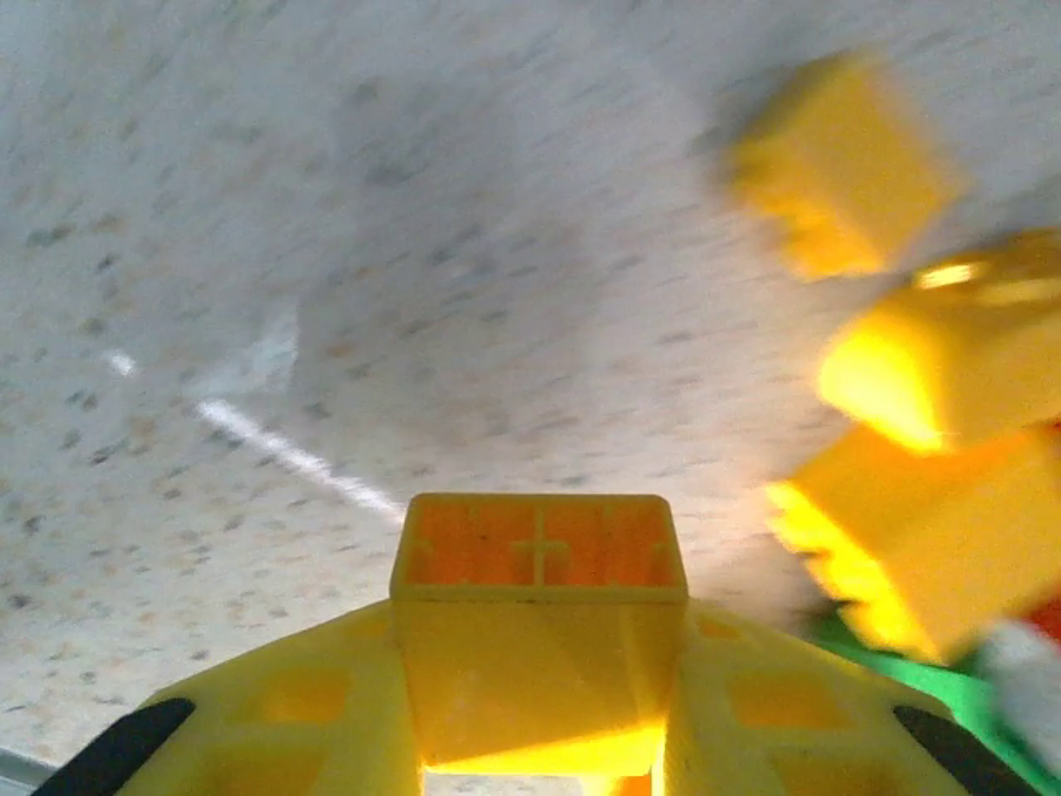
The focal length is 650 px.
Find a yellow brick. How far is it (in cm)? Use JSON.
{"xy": [834, 161], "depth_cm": 10.2}
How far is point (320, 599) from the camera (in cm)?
13.2
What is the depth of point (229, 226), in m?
0.11
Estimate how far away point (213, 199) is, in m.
0.10
